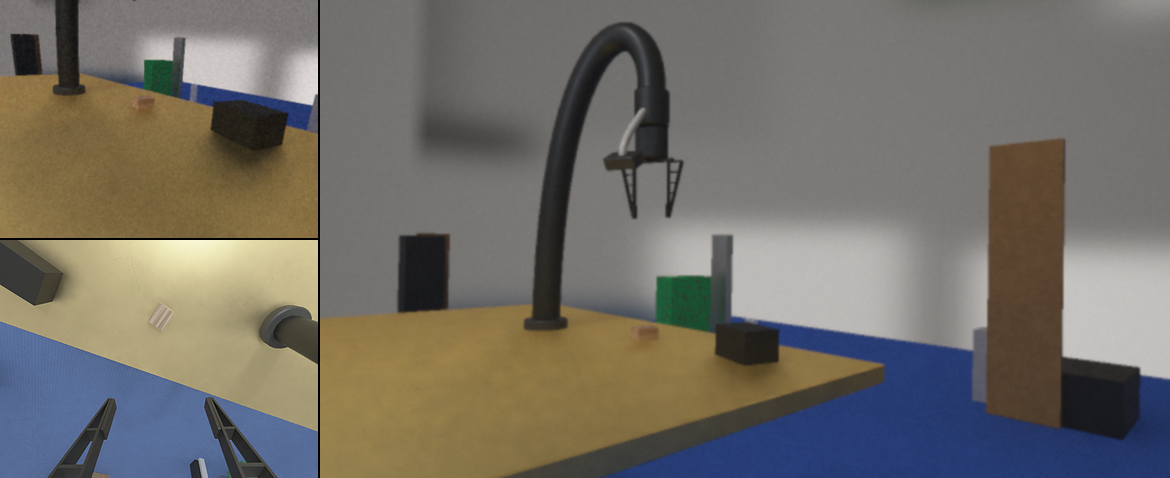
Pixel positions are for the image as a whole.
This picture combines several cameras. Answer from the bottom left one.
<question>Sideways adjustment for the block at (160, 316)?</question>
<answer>Right by 0.4 centimeters</answer>
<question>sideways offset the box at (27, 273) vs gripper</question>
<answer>Left by 21.0 centimeters</answer>
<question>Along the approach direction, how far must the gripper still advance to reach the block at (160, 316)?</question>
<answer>21.2 centimeters</answer>
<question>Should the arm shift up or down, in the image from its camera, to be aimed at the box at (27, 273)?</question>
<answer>Up</answer>
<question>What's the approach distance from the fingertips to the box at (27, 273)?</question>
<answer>19.0 centimeters</answer>
